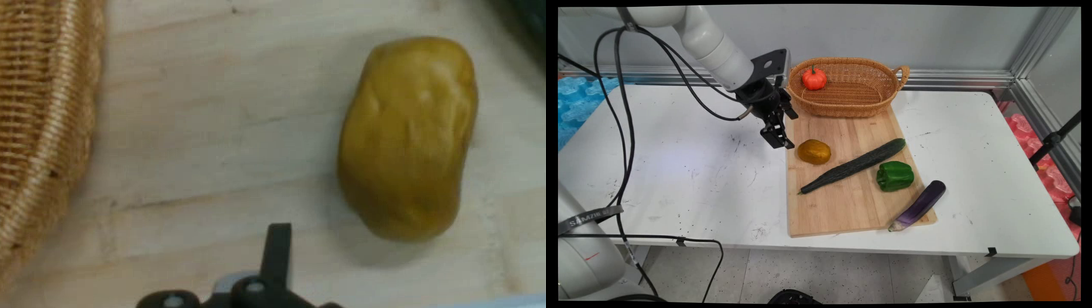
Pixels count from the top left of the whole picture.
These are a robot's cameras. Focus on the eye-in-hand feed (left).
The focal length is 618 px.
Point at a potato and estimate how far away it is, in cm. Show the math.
Pixel: (409, 135)
Edges: (387, 238), (424, 37)
Apparent span = sqrt((424 - 387)**2 + (238 - 37)**2) = 204 px
Physical span ~ 9.0 cm
Depth = focal length * physical span / apparent span = 618 * 9.0 / 204 = 27.3 cm
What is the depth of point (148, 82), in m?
0.328
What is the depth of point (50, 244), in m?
0.320
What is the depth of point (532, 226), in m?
0.291
